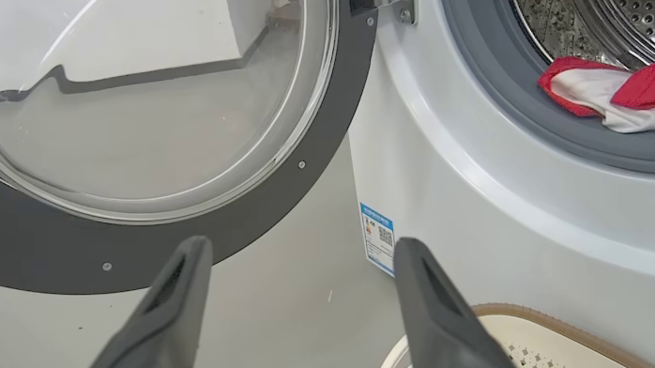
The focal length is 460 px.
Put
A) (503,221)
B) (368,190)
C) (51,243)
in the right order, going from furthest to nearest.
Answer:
(368,190) > (503,221) > (51,243)

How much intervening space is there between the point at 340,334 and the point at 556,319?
0.275 m

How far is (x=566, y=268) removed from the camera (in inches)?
16.72

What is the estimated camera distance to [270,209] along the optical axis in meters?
0.448

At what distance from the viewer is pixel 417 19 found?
44.4 centimetres

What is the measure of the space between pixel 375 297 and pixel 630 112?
40.6 centimetres

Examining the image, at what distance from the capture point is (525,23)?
450mm

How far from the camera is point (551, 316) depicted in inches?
18.06

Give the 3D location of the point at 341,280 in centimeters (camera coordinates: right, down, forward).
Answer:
(1.8, 14.5, 70.6)

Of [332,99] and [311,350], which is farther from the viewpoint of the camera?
[311,350]

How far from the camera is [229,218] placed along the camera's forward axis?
1.361ft

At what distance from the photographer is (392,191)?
0.581 m

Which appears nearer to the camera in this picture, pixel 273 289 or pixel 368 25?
pixel 368 25

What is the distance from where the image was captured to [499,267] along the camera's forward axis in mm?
490

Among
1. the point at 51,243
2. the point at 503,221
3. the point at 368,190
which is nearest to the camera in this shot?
the point at 51,243

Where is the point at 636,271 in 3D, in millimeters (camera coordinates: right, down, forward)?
(235, 67, 371)

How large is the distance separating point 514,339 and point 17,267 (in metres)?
0.450

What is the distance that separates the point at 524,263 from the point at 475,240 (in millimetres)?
56

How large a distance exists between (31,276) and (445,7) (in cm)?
41.0

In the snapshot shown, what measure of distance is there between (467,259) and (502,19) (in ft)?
0.823

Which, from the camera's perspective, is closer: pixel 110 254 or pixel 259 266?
pixel 110 254

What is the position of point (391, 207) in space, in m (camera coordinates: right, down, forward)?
(0.079, 0.030, 0.597)

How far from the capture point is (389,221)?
2.019ft
